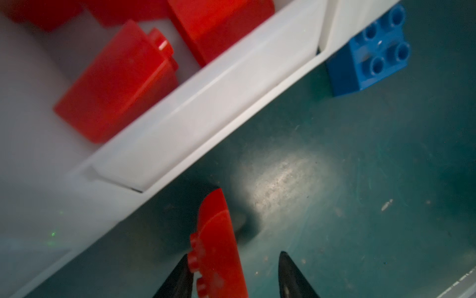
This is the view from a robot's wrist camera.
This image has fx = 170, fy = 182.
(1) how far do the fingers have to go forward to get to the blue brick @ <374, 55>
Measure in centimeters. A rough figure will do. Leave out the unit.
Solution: 4
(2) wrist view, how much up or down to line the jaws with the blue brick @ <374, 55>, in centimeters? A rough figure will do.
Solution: up: 9
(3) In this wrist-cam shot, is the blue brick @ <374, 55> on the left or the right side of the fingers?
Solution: right
